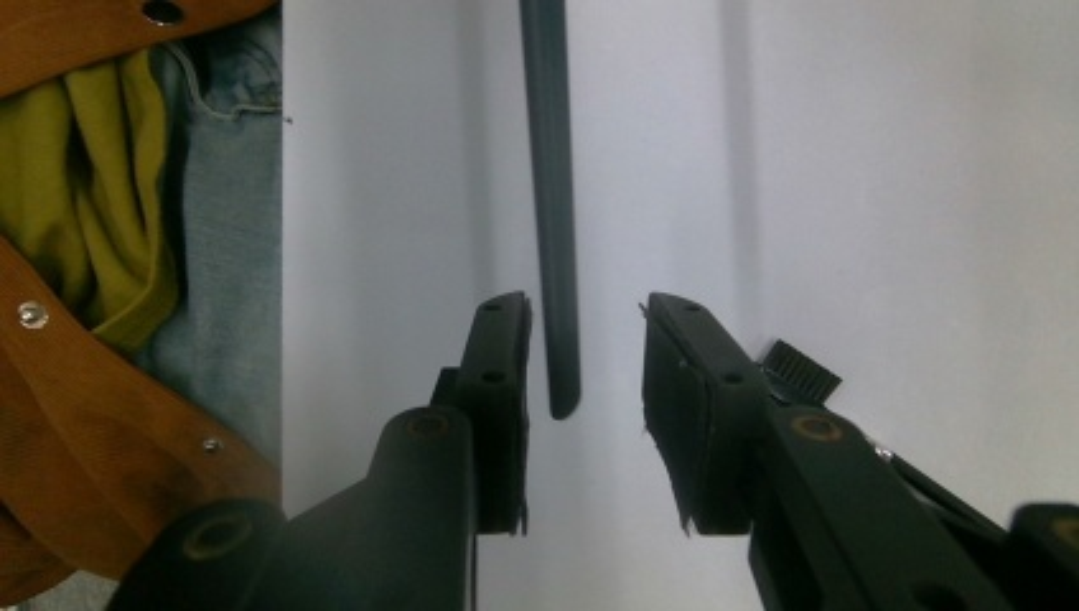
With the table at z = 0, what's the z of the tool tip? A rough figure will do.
About 0.07 metres.
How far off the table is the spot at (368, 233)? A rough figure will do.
About 0.00 metres.
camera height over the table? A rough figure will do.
About 0.18 metres.
